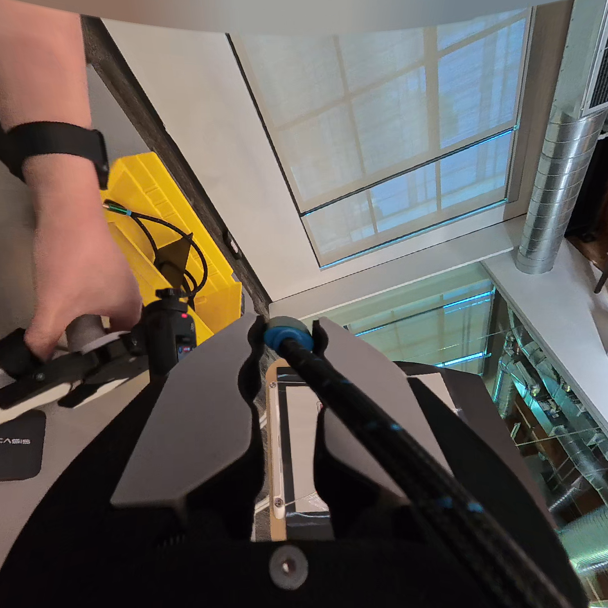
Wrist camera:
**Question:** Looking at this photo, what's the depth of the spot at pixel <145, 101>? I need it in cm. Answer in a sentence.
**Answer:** The camera is separated from the spot at pixel <145, 101> by 256.1 centimetres.

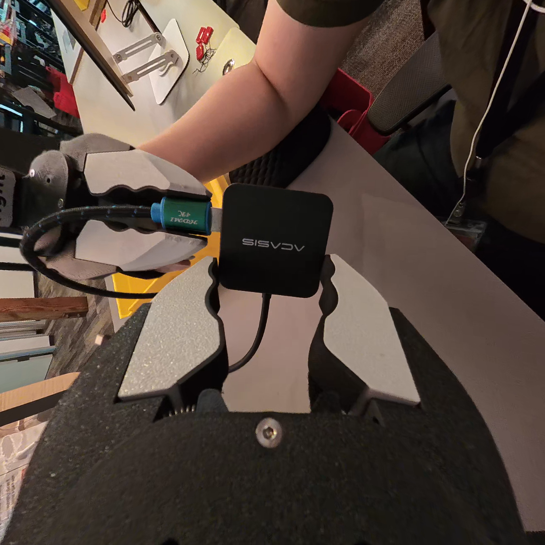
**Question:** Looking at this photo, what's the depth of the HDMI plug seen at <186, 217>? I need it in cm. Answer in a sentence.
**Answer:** The camera is separated from the HDMI plug seen at <186, 217> by 12.7 centimetres.

